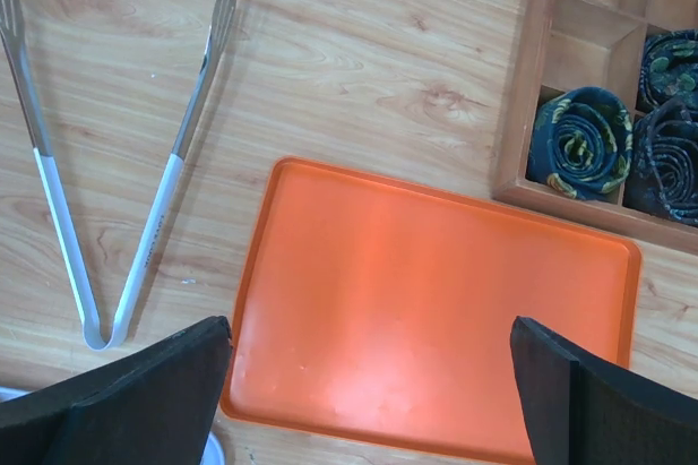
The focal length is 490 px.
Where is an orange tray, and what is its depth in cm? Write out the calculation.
Location: (397, 270)
Edge pixels: (408, 447), (459, 196)
Size in pixels = √((459 − 408)² + (447 − 196)²) = 256 px
Real size ≈ 20.6 cm
Distance = focal length × real size / size in pixels = 490 × 20.6 / 256 = 39.4 cm
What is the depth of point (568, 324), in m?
0.415
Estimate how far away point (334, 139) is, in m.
0.396
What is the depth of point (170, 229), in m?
0.365
